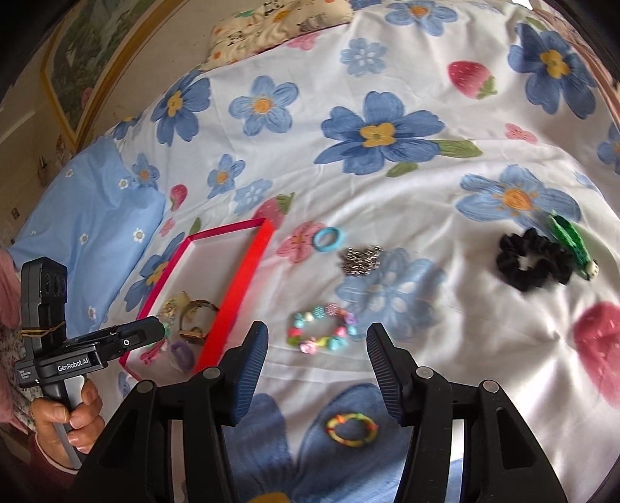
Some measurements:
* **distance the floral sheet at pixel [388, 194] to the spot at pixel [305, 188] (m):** 0.169
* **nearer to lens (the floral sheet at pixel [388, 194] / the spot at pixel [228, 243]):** floral sheet at pixel [388, 194]
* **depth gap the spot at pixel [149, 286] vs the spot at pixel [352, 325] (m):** 0.266
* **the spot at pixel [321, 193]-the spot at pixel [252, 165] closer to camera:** spot at pixel [321, 193]
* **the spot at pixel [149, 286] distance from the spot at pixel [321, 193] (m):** 0.456
